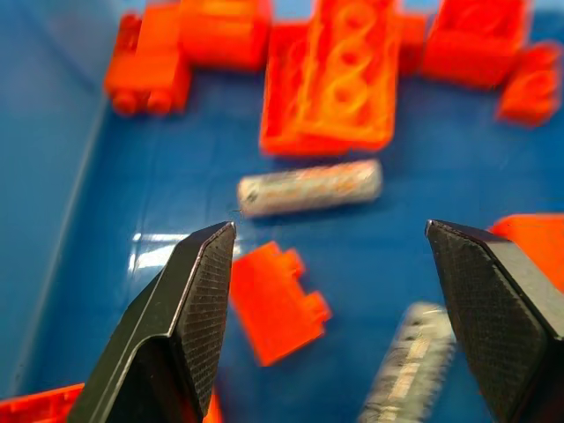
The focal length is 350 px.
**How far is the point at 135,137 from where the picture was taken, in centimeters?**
16.8

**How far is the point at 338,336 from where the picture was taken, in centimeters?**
12.5

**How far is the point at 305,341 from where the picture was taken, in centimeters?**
11.0

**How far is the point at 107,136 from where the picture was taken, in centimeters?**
16.9

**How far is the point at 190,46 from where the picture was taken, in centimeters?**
16.2

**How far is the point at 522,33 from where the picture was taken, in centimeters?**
14.4

